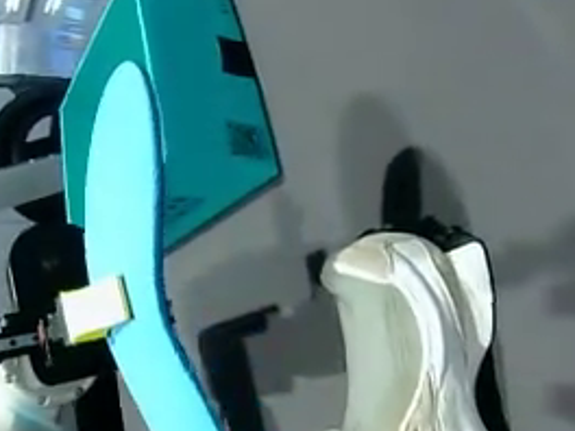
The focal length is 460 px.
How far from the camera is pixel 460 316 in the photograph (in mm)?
288

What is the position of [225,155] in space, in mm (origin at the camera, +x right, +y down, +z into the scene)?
(-61, -61, 466)

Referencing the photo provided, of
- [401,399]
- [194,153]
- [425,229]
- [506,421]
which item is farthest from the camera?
[194,153]

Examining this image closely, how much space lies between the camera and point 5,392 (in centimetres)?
34.0

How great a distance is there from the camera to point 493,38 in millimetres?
319

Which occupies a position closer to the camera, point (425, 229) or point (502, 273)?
point (502, 273)

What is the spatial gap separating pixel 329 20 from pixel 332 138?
0.417ft

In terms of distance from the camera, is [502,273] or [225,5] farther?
[225,5]

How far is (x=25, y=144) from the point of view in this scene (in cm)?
253.0

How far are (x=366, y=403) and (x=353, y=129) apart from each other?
0.830 ft

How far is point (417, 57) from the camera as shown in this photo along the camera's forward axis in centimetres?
37.6

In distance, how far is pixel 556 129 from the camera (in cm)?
28.4

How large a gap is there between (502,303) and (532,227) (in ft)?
0.20

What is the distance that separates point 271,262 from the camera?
520mm

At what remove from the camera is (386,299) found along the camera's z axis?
279 millimetres

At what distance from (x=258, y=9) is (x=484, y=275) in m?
0.41

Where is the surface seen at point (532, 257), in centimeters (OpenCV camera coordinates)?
(17.5, 2.0, 29.5)

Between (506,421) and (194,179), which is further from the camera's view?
(194,179)

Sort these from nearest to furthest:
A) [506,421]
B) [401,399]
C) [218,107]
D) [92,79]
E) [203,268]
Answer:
1. [401,399]
2. [506,421]
3. [218,107]
4. [203,268]
5. [92,79]

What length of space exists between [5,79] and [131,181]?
3.21 metres

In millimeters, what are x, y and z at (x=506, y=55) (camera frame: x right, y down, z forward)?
(170, -127, 311)

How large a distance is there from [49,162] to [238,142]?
0.47 meters

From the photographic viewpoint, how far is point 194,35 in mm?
509
